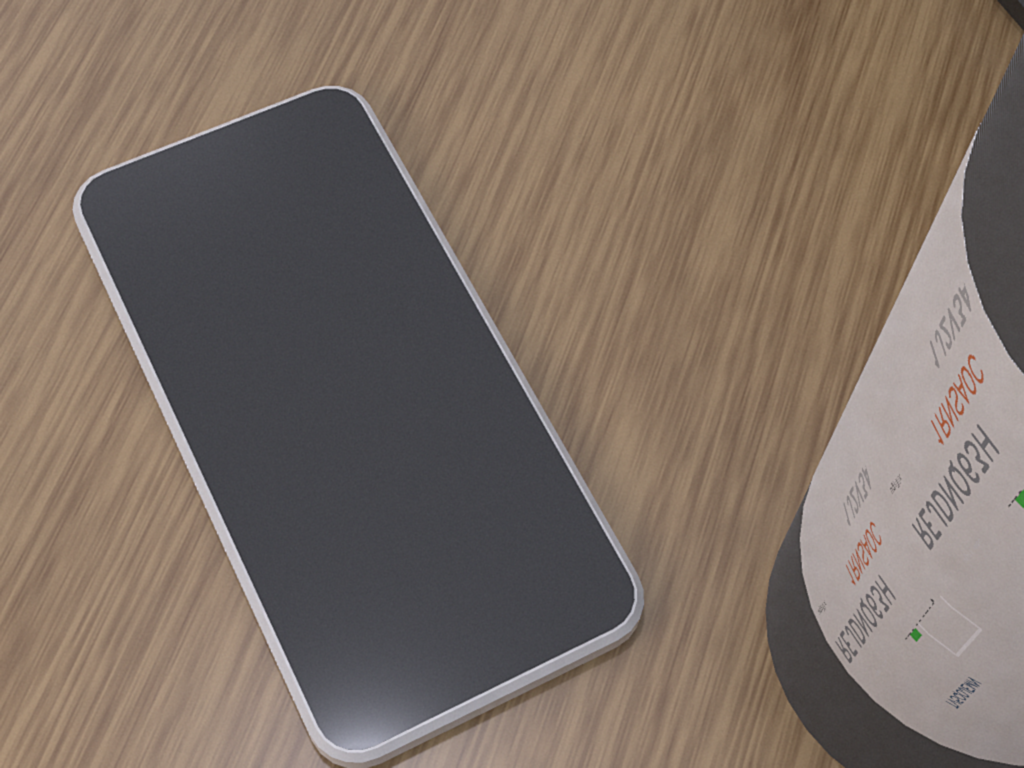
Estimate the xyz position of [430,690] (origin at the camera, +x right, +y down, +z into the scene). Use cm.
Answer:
(-1.6, 6.0, 31.7)

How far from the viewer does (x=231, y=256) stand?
14.19 inches

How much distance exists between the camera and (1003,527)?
0.703 ft

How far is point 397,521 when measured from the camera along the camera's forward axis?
333mm

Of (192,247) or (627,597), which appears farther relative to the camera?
(192,247)

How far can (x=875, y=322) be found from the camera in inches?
14.41

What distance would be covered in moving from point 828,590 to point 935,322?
0.271 ft

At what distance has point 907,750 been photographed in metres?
0.294

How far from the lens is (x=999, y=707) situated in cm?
25.8

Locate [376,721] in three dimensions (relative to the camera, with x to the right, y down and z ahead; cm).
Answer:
(-2.6, 6.5, 31.4)

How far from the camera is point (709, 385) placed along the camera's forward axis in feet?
1.175

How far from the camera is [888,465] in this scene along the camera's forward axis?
239 millimetres

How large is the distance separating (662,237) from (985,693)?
0.494 ft

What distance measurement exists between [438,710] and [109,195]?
141mm

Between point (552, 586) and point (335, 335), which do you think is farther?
point (335, 335)

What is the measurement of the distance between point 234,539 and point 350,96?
11.3 centimetres

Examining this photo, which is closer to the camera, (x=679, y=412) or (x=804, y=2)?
(x=679, y=412)
